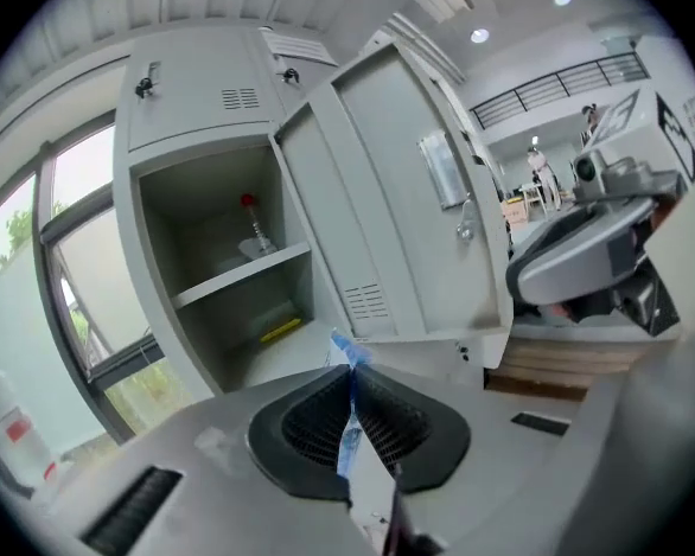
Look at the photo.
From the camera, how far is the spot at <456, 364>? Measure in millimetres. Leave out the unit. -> 565
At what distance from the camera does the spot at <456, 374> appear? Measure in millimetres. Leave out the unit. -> 572
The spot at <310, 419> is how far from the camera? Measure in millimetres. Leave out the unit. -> 65
